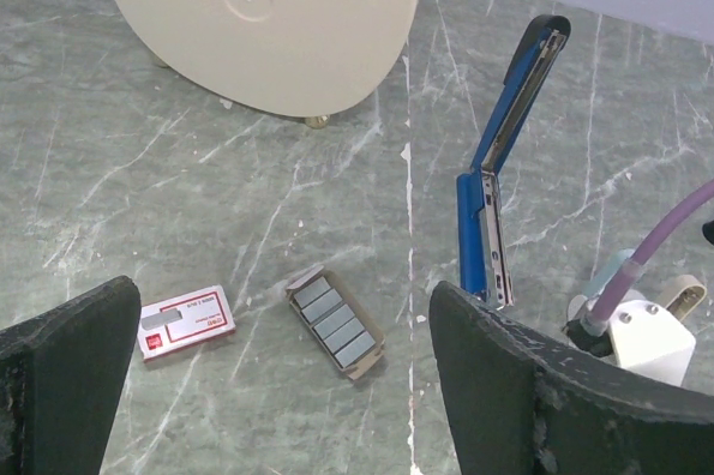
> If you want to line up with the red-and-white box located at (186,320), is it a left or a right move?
Left
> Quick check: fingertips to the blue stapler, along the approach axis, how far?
21.0 centimetres
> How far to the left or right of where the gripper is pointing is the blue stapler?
16.1 centimetres right
